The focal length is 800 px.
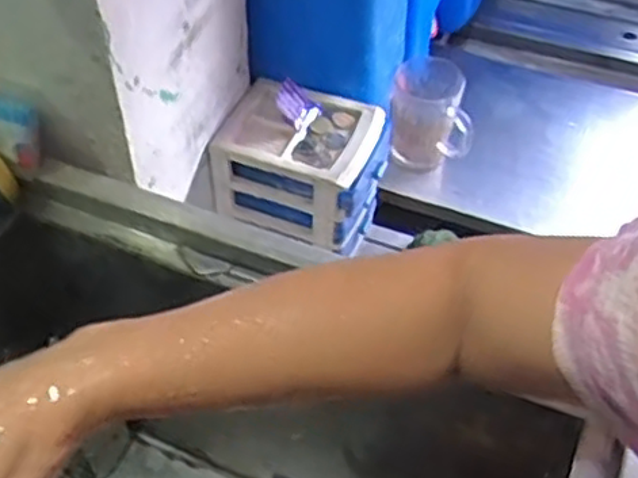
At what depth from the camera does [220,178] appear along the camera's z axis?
89.3 centimetres

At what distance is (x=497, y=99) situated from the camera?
3.839 ft

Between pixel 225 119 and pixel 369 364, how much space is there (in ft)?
1.759

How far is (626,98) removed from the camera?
1214 mm

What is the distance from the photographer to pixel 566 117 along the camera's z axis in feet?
3.861

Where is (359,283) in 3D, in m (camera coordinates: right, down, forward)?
(0.020, 0.023, 0.413)

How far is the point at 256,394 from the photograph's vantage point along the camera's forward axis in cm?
39.6

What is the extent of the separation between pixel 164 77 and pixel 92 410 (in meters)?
0.439

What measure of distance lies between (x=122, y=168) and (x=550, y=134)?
0.657 metres

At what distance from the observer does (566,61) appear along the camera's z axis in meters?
1.277

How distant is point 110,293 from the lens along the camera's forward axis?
0.760m

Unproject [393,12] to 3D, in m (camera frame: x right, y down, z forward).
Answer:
(0.085, -0.262, 0.938)

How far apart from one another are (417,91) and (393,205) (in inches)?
5.86

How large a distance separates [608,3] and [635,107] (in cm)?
26.1

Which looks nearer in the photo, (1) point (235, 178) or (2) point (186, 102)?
(2) point (186, 102)

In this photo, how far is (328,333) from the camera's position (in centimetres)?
40.3

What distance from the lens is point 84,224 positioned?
2.338 ft

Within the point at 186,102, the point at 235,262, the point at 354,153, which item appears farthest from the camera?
the point at 354,153

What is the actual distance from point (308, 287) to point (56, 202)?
392mm

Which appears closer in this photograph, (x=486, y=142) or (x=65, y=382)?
(x=65, y=382)

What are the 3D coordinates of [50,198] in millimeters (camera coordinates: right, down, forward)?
(-247, -37, 720)

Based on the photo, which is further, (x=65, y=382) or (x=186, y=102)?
(x=186, y=102)

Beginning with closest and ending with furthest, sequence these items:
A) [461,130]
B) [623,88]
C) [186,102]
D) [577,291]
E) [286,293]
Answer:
[577,291] < [286,293] < [186,102] < [461,130] < [623,88]
